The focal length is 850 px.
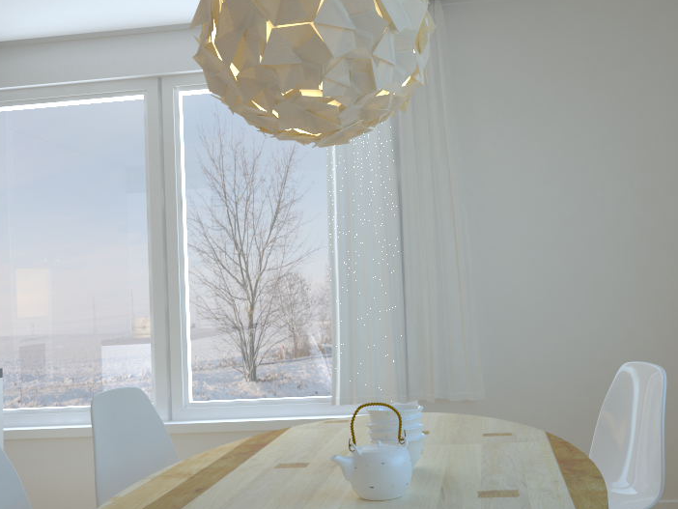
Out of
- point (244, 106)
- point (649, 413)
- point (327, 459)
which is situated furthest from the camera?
point (649, 413)

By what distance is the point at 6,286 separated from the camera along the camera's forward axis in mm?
4984

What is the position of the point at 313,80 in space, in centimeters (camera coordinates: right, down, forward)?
(-6, -42, 202)

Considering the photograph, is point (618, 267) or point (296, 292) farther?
point (296, 292)

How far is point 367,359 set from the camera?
14.5ft

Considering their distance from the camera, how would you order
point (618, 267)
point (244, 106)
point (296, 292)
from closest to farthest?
point (244, 106) → point (618, 267) → point (296, 292)

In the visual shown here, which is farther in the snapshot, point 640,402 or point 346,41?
point 640,402

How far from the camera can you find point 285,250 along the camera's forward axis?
186 inches

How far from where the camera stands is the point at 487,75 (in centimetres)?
447

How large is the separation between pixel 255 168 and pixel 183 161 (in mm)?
417

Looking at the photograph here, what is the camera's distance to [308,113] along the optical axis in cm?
212

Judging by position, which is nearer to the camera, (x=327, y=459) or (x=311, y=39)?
(x=311, y=39)

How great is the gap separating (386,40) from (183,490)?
48.0 inches

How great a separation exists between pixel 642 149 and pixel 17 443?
371 cm

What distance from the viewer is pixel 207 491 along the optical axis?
216 centimetres

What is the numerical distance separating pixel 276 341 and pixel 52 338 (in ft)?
4.24

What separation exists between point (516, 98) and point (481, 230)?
0.72m

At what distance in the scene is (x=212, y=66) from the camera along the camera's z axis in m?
2.18

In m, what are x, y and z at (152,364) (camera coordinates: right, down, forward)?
(-1.03, 0.60, 4.80)

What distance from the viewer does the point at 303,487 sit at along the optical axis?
83.8 inches

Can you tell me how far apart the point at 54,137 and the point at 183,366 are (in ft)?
4.99

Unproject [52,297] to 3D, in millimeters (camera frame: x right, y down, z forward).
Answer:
(-1620, 242, 4934)

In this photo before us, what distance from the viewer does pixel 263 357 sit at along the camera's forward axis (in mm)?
4715
